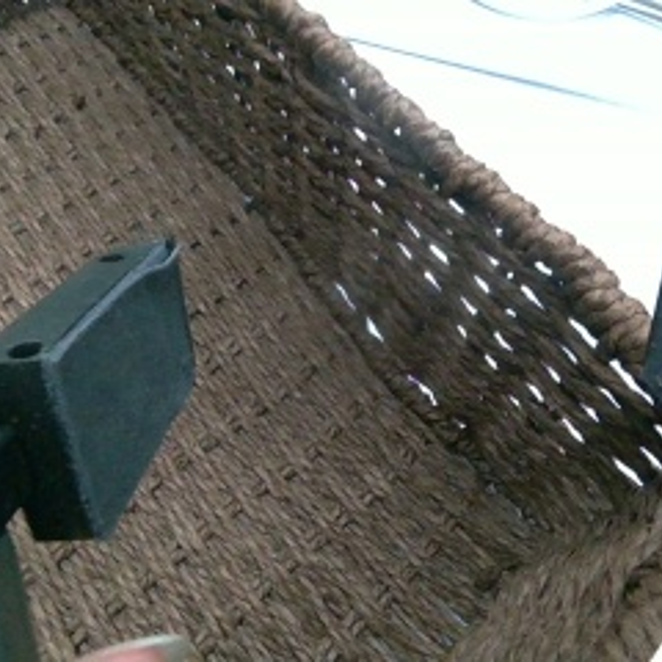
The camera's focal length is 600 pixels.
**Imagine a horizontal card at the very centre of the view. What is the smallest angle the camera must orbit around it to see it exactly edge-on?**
62 degrees

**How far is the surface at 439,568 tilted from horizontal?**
1 degree

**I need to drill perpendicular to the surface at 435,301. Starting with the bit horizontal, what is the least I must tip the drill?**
1 degree

